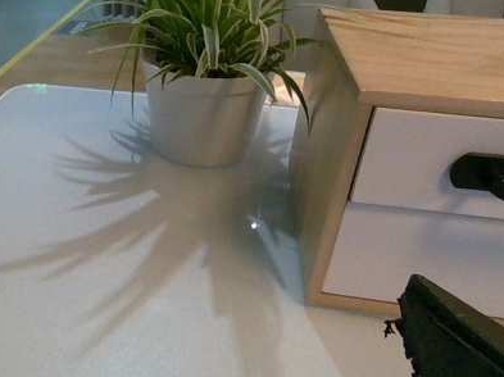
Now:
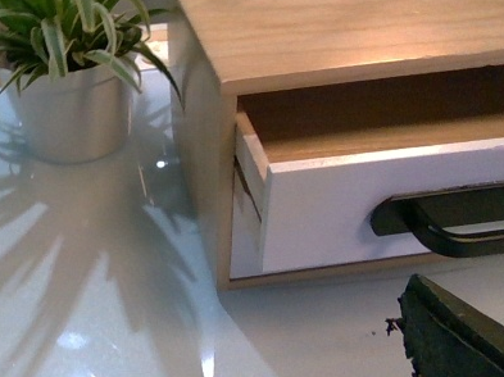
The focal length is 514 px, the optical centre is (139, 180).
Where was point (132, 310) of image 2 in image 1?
[220, 297]
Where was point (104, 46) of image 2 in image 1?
[248, 61]
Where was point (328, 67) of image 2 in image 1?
[469, 97]
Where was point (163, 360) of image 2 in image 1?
[241, 345]
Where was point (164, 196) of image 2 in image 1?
[269, 212]
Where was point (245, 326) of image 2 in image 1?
[327, 338]
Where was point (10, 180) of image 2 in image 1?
[131, 166]
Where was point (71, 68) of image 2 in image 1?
[214, 73]
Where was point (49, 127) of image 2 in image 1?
[177, 126]
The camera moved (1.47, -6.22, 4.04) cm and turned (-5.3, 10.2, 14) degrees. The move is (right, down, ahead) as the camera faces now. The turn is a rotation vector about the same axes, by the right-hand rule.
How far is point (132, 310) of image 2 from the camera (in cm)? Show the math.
Match in image 1: (220, 297)
Lens distortion: small
With the camera's turn undone = (220, 297) rotated by (5.3, -10.2, -14) degrees = (147, 235)
Parallax in y = 235 − 310 = -75 px
Pixels from centre = 235 − 180 = 55 px
Depth = (focal length × move down − pixels from centre × move ahead) / parallax = (514 × (-6.22) − 55 × 4.04) / (-75) = (-3197.08 − 222.2) / (-75) = -3419.28 / (-75) = 45.6 cm
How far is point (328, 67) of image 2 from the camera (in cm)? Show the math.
Match in image 1: (469, 97)
Lens distortion: small
With the camera's turn undone = (469, 97) rotated by (5.3, -10.2, -14) degrees = (326, -5)
Parallax in y = -5 − 67 = -72 px
Pixels from centre = -5 − 180 = -185 px
Depth = (focal length × move down − pixels from centre × move ahead) / parallax = (514 × (-6.22) − (-185) × 4.04) / (-72) = (-3197.08 − (-747.4)) / (-72) = -2449.68 / (-72) = 34.0 cm
